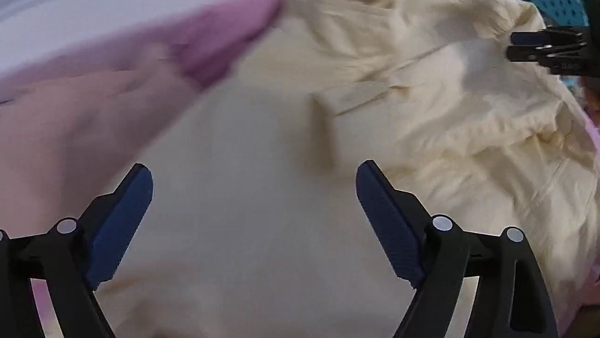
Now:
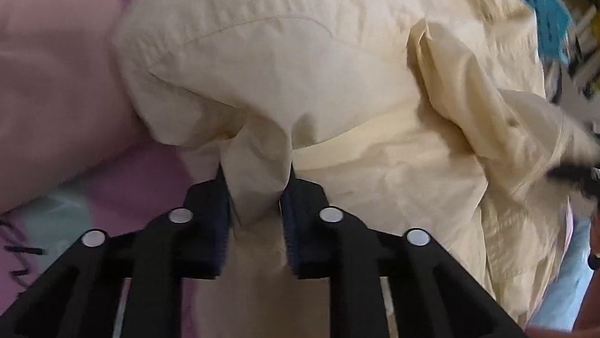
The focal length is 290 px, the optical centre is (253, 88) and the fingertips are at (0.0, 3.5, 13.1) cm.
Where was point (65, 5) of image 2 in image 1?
[165, 105]
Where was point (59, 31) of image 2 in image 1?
[165, 124]
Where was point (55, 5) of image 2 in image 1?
[157, 106]
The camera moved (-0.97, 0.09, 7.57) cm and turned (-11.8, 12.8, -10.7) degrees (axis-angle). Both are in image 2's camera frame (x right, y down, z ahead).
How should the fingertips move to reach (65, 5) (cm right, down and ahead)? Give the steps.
Match in image 1: (165, 105)
Lens distortion: too large to triangulate
Depth by eye ≈ 15.4 cm
Right of the camera ≈ -12.3 cm
Down from the camera ≈ -5.4 cm
From the fingertips = (right, down, depth) - fingertips = (-12.3, -5.4, 15.4) - (0.0, 3.5, 13.1) = (-12.3, -8.9, 2.3) cm
Would closing now pinch that exact spot? no
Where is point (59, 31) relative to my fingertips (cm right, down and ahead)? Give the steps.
Match in image 1: (165, 124)
Lens distortion: too large to triangulate
Depth by eye ≈ 14.6 cm
Right of the camera ≈ -11.9 cm
Down from the camera ≈ -3.5 cm
From the fingertips = (right, down, depth) - fingertips = (-11.9, -3.5, 14.6) - (0.0, 3.5, 13.1) = (-11.9, -7.0, 1.5) cm
Would closing now pinch that exact spot? no
